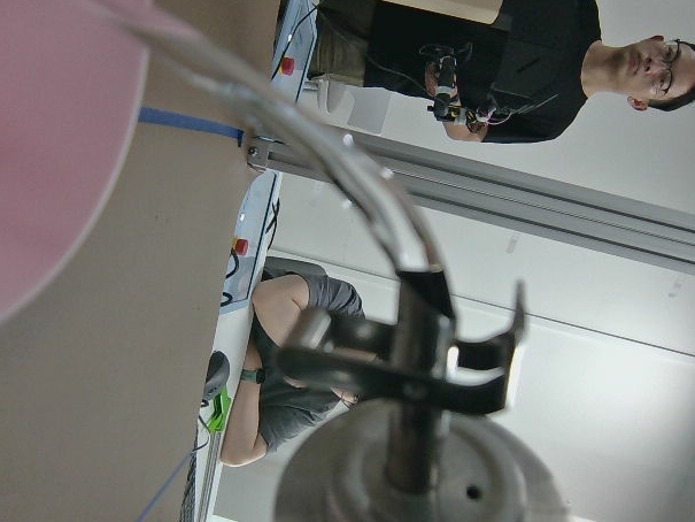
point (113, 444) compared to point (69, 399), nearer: point (69, 399)
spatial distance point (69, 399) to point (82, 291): 0.074 m
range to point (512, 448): 0.202 m
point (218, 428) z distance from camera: 1.185 m
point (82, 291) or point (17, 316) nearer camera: point (17, 316)
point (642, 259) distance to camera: 0.555 m
